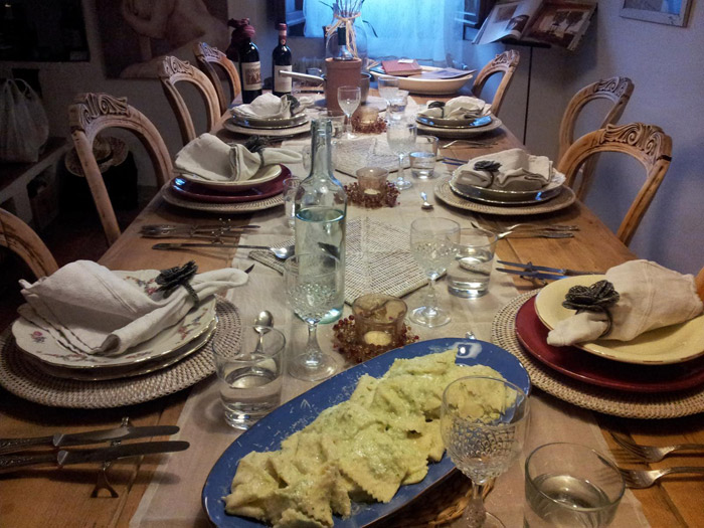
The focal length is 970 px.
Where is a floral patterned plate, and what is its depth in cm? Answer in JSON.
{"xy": [131, 356], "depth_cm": 112.2}
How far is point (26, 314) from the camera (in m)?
1.169
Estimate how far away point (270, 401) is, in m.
1.082
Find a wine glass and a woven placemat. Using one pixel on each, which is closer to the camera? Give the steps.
Wine glass: at (483, 434), depth ~ 92.3 cm
Woven placemat: at (370, 260), depth ~ 145.4 cm
Compare the depths: 92.3 < 145.4
Closer: wine glass
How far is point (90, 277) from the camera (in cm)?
117.6
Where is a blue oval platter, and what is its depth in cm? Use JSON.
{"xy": [338, 395], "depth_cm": 108.0}
